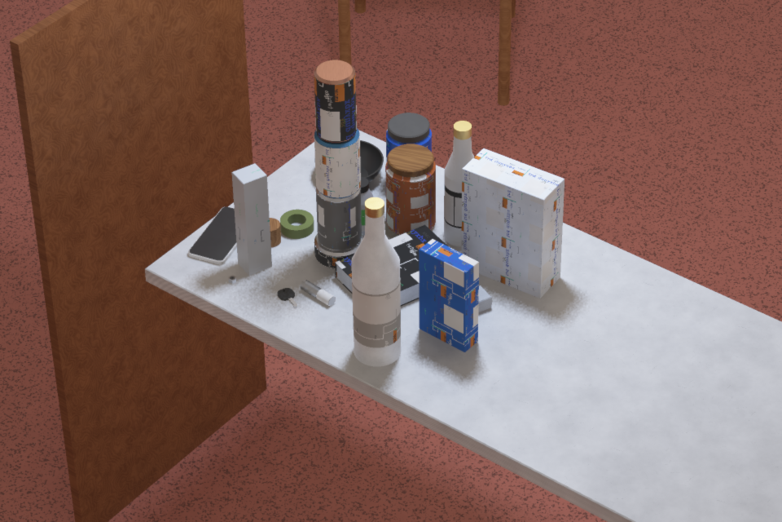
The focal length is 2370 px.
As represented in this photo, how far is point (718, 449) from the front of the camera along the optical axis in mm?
3627

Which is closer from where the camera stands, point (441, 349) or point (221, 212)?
point (441, 349)

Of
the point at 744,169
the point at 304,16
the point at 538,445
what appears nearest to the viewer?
the point at 538,445

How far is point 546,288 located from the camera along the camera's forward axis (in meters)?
3.915

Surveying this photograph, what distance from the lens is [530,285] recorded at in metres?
3.904

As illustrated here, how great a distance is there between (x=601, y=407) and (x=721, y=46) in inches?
92.80

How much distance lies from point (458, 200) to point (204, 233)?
44.2 cm

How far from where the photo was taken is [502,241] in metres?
3.885

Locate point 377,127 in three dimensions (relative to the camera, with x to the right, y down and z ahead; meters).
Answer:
(-0.032, -0.317, 5.631)

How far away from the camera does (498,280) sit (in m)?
3.943

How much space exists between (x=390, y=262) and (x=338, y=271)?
287mm

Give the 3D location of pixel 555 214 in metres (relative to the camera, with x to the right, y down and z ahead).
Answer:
(0.268, -0.075, 3.842)

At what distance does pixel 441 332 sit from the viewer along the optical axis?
381.9 centimetres

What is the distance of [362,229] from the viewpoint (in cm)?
402.6

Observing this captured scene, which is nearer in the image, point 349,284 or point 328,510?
point 349,284

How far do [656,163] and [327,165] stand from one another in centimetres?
181.6

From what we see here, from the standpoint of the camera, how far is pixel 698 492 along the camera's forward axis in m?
3.557

